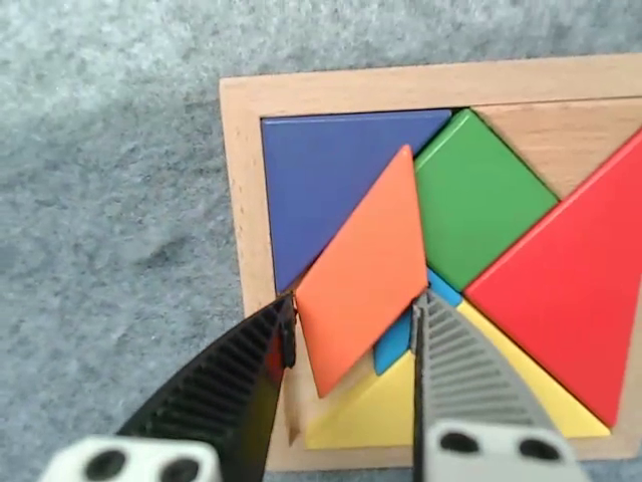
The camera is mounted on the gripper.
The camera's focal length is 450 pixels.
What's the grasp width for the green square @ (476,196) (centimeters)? I'd put it at 3.4 cm.
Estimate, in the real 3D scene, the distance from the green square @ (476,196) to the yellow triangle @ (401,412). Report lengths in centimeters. I get 6.8 cm.
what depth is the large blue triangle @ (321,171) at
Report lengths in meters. Looks like 0.115 m.
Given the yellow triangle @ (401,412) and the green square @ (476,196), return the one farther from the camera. The yellow triangle is more distant.
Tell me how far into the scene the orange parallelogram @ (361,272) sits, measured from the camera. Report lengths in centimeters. I'd estimate 11.8 cm.
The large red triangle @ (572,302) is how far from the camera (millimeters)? The large red triangle @ (572,302) sits about 123 mm away.
